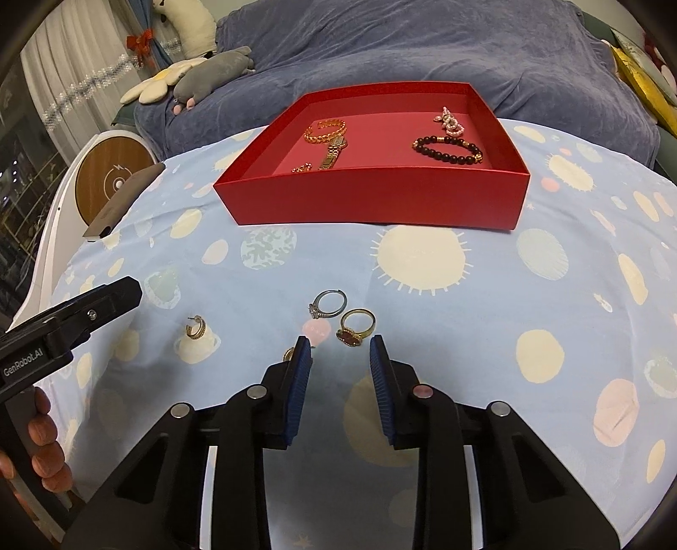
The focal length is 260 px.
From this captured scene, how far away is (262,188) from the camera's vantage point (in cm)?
18.7

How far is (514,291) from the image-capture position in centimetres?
13.8

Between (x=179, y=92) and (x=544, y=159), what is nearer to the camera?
(x=544, y=159)

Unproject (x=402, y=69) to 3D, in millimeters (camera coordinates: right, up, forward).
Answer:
(184, 591, 562)

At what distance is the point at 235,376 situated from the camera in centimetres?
14.6

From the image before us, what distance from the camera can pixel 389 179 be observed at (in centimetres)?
15.6

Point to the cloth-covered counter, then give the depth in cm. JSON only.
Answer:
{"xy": [423, 296], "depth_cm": 15.2}

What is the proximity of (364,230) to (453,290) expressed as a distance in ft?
0.261

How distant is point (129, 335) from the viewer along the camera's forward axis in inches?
7.22

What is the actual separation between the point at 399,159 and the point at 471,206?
11.4cm

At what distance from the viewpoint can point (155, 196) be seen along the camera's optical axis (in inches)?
13.81

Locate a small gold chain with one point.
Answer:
(303, 167)

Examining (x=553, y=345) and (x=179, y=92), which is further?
(x=179, y=92)

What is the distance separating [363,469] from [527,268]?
16.0cm

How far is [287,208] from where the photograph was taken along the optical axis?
0.201 m

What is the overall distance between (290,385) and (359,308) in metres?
0.083

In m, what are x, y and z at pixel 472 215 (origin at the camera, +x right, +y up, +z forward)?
(0.093, 0.041, 0.160)

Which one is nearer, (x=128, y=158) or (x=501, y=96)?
(x=501, y=96)

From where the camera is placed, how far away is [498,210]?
14.9 cm
